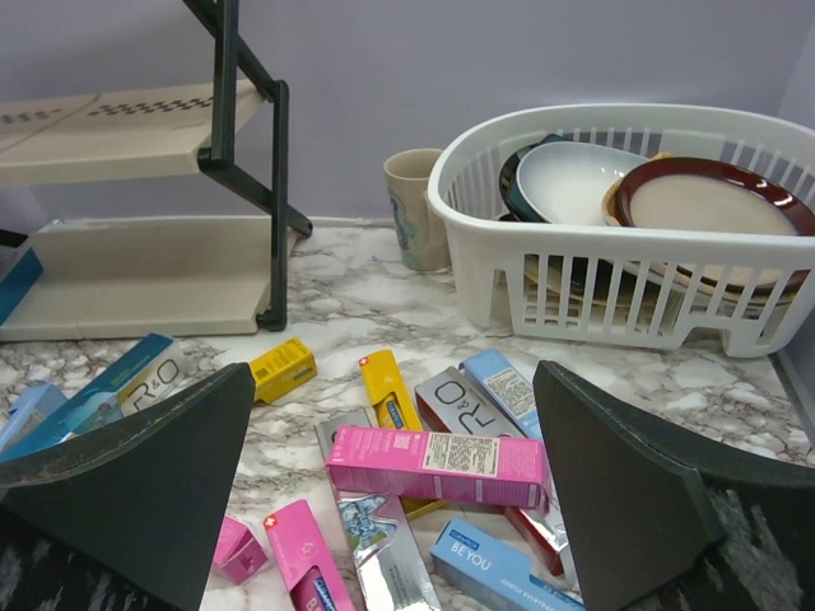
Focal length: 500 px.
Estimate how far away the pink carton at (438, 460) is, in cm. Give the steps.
Physical span ~ 4.8 cm
Edges: (436, 498), (441, 434)
Span in the image = sqrt((441 - 436)**2 + (498 - 434)**2) = 64 px
Distance from the camera = focal length * physical span / span in the image = 500 * 4.8 / 64 = 37.5 cm
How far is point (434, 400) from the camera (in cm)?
45.3
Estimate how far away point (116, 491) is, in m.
0.082
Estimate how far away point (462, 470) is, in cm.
36.0
